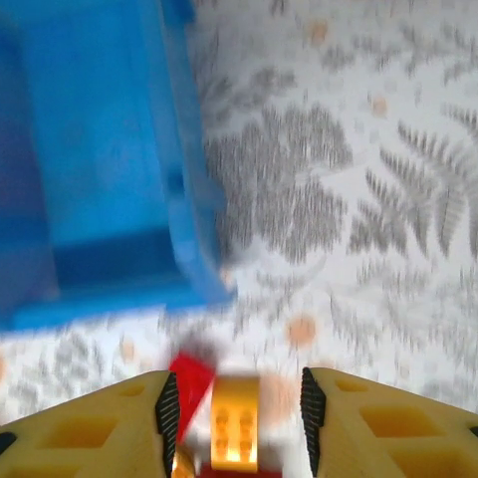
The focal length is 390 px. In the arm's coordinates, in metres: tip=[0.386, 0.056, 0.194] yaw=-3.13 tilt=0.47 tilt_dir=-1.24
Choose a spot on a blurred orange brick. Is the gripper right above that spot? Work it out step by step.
Blurred orange brick: at (234, 433)
Spot straight below the gripper: (277, 289)
Error right in the image ~ -0.029 m
Error up in the image ~ -0.095 m
Image right, in the arm's axes = (cos(yaw), sin(yaw)) = (cos(-3.13), sin(-3.13)) = (-1.000, -0.012)
Image up, in the arm's axes = (-sin(yaw), cos(yaw)) = (0.012, -1.000)
Move = error right * image right + error up * image up = -0.029 * (-1.000, -0.012) + (-0.095) * (0.012, -1.000) = (0.028, 0.095) m
New position = tip + move = (0.386, 0.056) + (0.028, 0.095) = (0.414, 0.151) m
Length of the move = sqrt(0.028**2 + 0.095**2) = 0.099 m
Lined up (within 0.02 m)? 0.099 >= 0.02, so no
